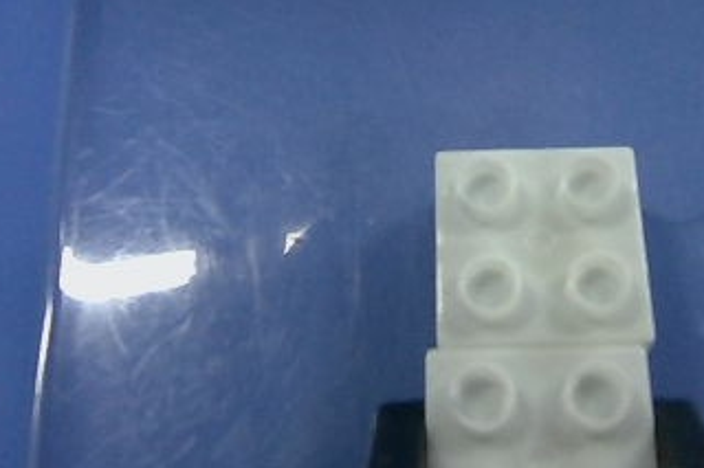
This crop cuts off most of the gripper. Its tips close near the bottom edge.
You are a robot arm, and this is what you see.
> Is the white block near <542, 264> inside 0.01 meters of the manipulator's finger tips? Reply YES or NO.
NO
